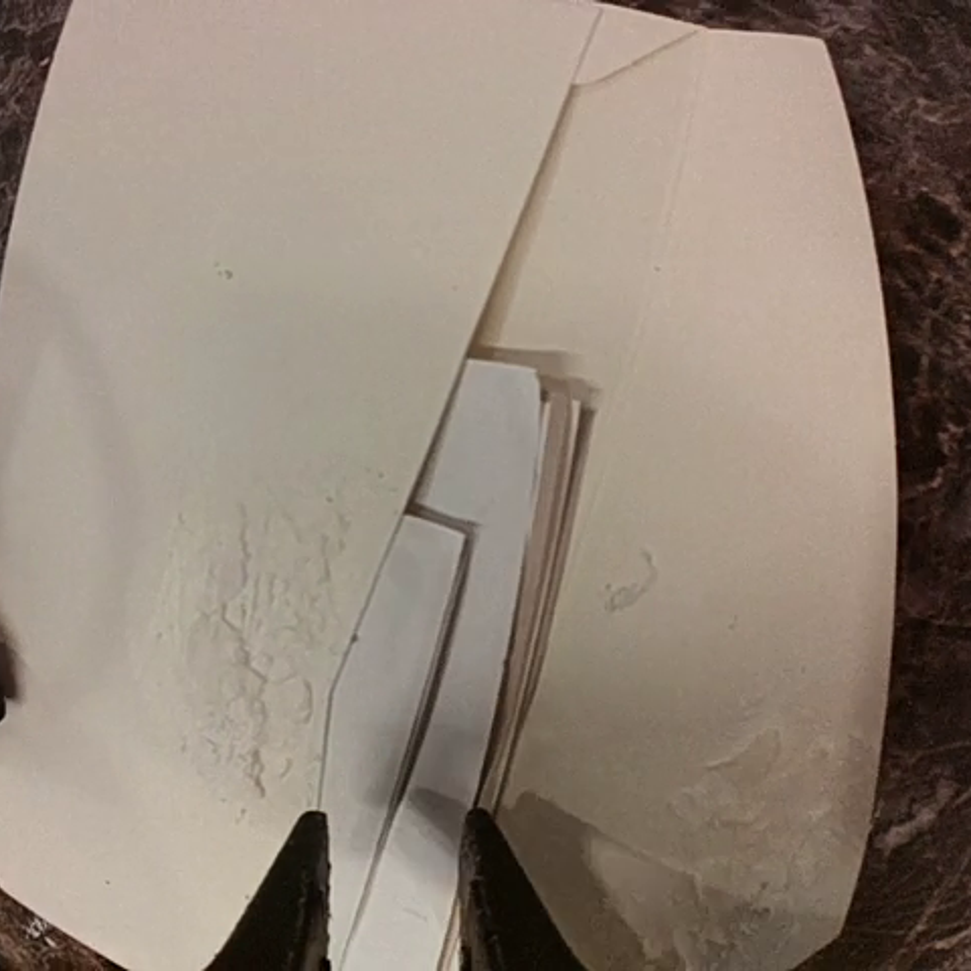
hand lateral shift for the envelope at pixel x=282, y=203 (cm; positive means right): -2
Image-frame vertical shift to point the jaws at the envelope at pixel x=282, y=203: up
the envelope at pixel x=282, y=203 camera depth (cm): 10
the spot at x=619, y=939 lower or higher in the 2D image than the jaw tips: lower
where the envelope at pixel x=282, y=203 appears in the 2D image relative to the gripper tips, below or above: above
